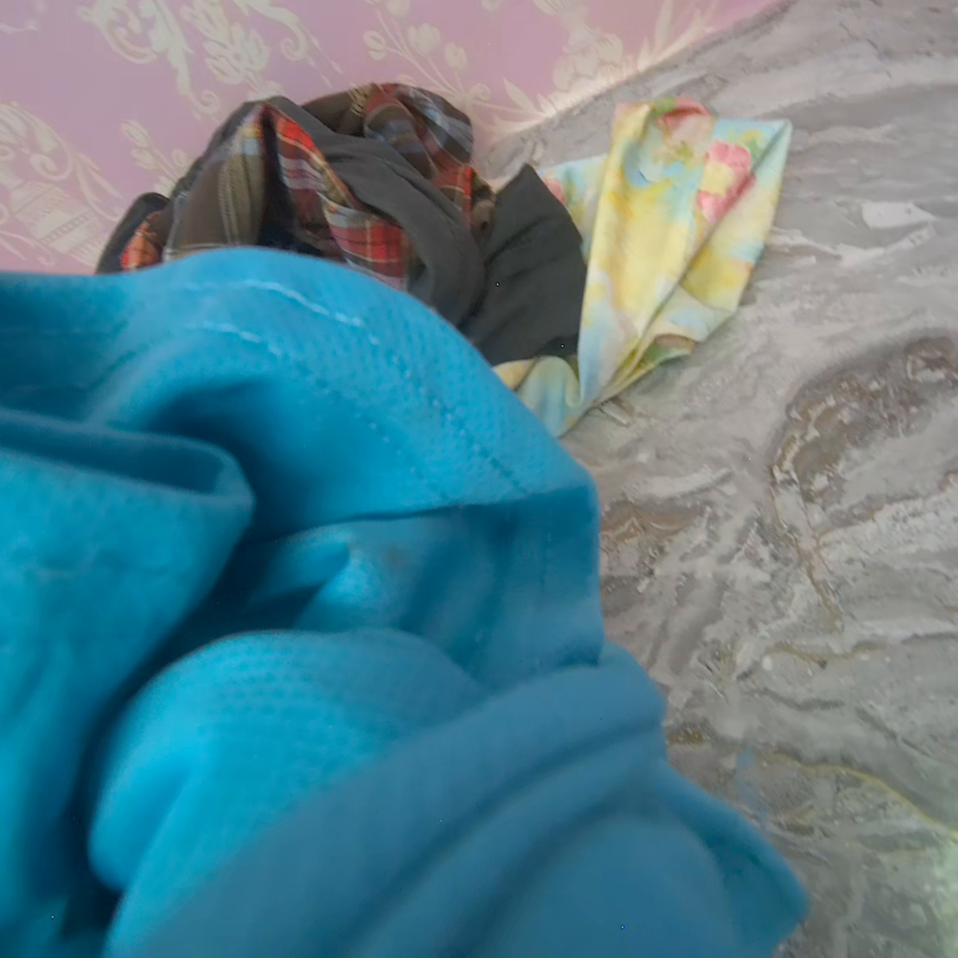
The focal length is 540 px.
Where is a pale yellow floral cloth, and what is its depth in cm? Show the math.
Location: (669, 204)
Edge pixels: (609, 397), (680, 99)
Span in the image = √((680 - 609)² + (397 - 99)²) = 306 px
Physical span ≈ 18.2 cm
Distance = focal length · physical span / span in the image = 540 · 18.2 / 306 = 32.1 cm
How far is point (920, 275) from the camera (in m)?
0.29
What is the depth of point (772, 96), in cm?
38.9
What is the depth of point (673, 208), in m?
0.32
